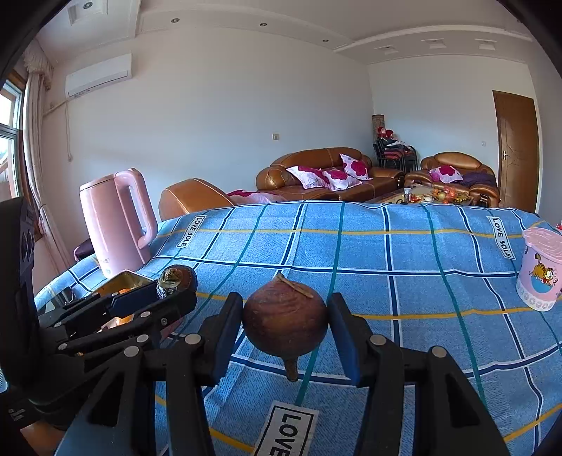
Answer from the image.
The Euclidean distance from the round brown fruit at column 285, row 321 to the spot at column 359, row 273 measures 205 millimeters.
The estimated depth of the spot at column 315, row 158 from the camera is 2727 millimeters.
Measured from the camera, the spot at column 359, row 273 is 273 millimeters away.
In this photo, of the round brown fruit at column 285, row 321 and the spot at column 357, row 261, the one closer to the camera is the round brown fruit at column 285, row 321.
